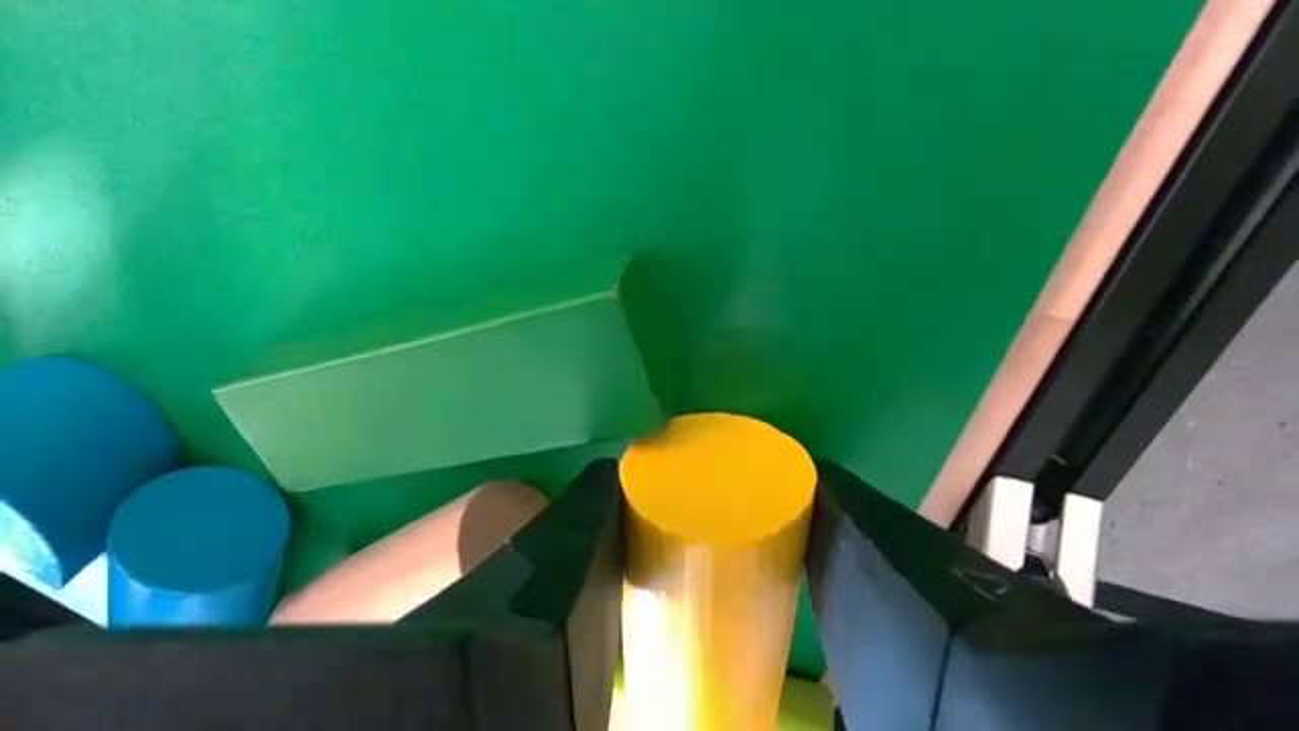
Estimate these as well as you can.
Cropping steadily from the right border, which object starts losing pixels first: the tan cylinder @ <404, 559> or the yellow cylinder @ <711, 530>?
the yellow cylinder
Pushed sideways the short way to the frame's border, which border does the tan cylinder @ <404, 559> hit, right or left?
left
